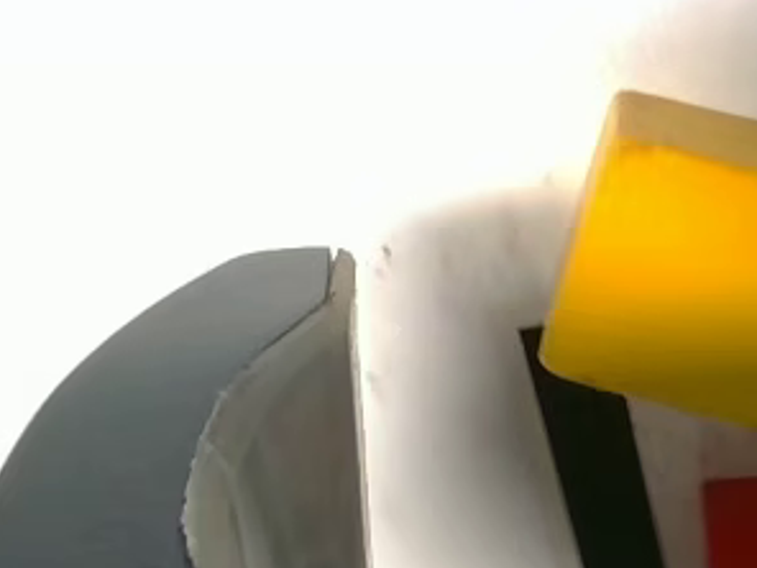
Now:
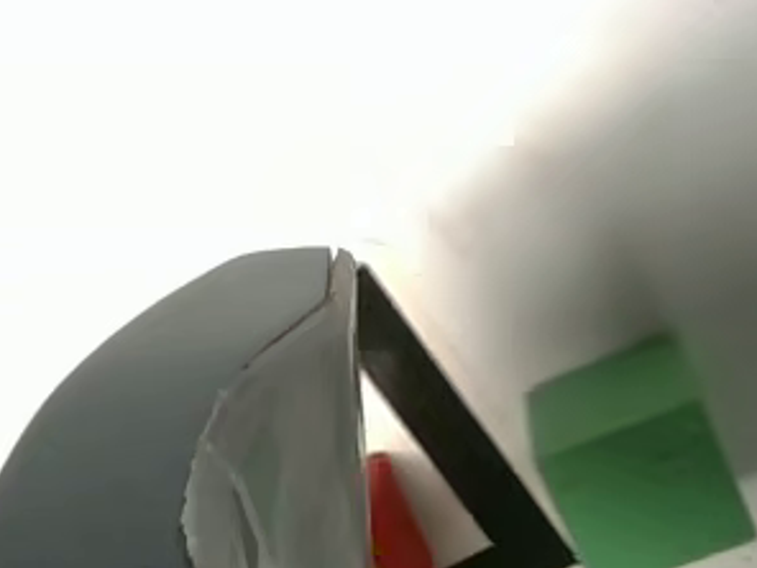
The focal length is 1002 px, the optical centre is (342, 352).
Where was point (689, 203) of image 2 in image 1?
out of view
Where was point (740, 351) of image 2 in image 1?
out of view
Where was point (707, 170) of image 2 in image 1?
out of view
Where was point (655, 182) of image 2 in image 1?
out of view
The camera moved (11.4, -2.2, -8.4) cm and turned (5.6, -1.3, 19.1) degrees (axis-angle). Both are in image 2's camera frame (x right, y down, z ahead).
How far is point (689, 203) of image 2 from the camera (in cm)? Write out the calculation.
Same point in image 1: out of view, so can't triangulate
Depth by eye ≈ 23.9 cm
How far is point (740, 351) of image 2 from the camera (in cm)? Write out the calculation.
Same point in image 1: out of view, so can't triangulate
Depth by eye ≈ 25.1 cm
